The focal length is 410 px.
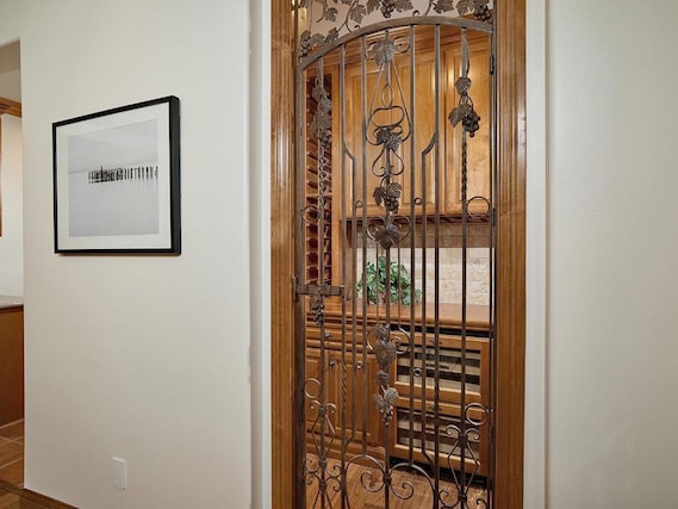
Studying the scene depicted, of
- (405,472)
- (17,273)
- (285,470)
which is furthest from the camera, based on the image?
(17,273)

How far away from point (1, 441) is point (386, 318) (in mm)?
2991

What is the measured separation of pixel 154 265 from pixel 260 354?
1.95 feet

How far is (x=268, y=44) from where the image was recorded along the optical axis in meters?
1.55

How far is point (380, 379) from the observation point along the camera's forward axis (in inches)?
55.0

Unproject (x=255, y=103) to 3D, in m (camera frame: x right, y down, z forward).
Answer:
(-0.31, -0.57, 1.53)

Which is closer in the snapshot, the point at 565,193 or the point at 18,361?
the point at 565,193

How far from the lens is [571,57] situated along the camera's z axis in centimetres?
112

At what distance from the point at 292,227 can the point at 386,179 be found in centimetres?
40

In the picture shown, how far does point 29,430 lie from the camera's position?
80.9 inches

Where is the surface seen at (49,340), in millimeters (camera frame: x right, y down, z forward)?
(-1402, 416, 1992)

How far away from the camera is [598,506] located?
1103 mm

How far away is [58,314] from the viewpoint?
196 centimetres

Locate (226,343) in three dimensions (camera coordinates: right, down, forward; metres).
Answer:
(-0.42, 0.34, 1.54)

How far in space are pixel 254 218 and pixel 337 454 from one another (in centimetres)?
132

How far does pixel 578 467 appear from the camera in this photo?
3.69ft

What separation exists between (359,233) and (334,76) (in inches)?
40.3

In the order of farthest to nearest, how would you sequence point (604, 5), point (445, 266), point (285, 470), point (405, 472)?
point (445, 266) > point (405, 472) > point (285, 470) > point (604, 5)

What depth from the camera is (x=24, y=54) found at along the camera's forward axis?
6.64 ft

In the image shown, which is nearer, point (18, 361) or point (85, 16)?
point (85, 16)

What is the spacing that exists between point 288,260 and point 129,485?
1.22 meters

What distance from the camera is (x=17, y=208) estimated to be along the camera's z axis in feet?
12.1

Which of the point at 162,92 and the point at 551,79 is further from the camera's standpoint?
the point at 162,92
